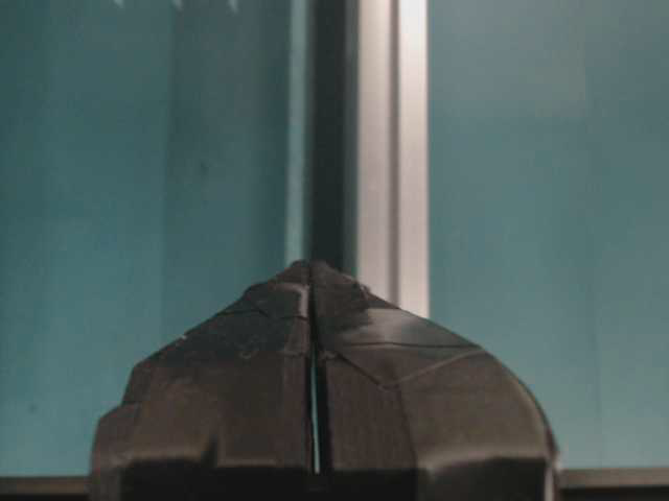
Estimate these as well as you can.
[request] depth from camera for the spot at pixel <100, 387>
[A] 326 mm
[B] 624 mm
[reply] A
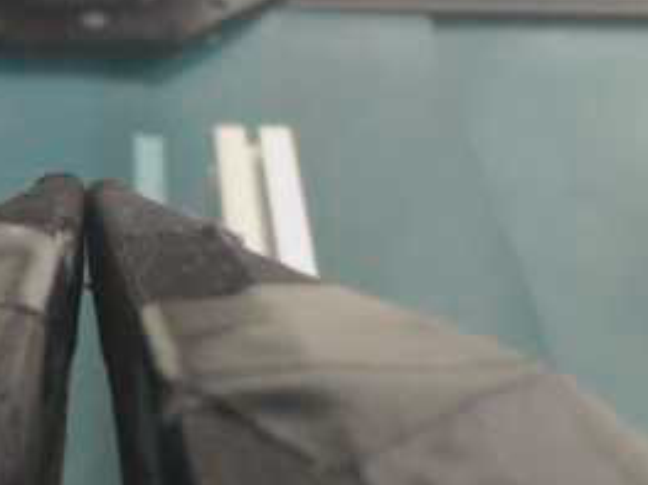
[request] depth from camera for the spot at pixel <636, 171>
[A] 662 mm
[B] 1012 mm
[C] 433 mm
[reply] A
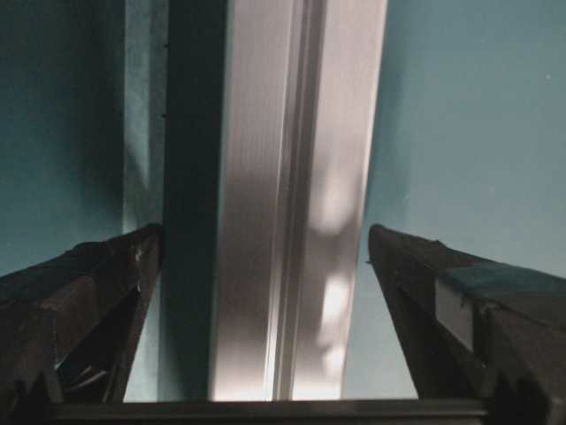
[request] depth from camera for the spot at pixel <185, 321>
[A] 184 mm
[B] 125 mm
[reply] A
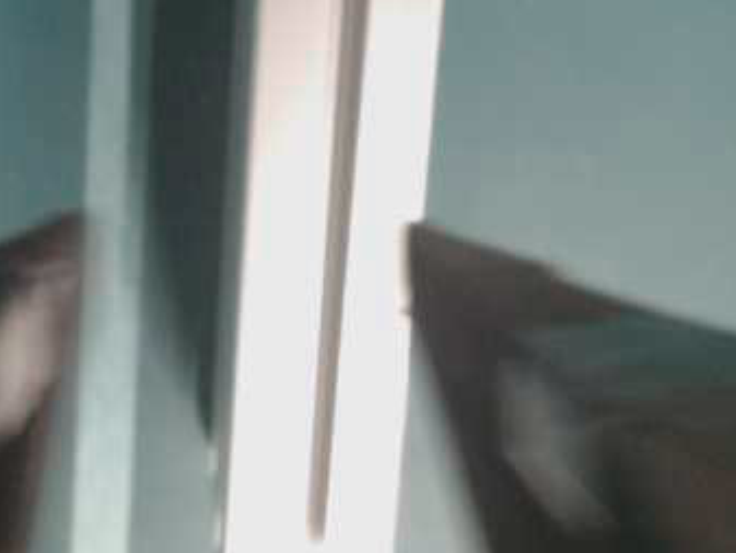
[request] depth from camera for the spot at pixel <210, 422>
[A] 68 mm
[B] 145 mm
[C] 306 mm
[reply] C
